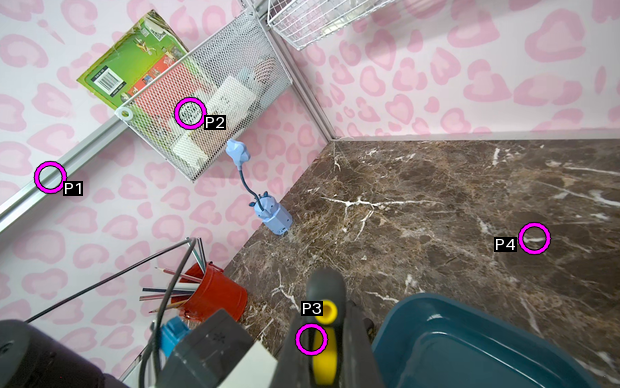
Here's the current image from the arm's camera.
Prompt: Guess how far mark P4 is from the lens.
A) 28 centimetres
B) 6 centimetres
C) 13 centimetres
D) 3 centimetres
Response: A) 28 centimetres

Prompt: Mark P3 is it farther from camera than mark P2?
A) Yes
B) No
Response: B) No

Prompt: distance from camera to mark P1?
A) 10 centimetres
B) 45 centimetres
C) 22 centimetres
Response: B) 45 centimetres

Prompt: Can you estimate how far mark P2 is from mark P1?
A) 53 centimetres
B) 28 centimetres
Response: B) 28 centimetres

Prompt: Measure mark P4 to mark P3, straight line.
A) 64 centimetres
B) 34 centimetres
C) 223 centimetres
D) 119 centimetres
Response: B) 34 centimetres

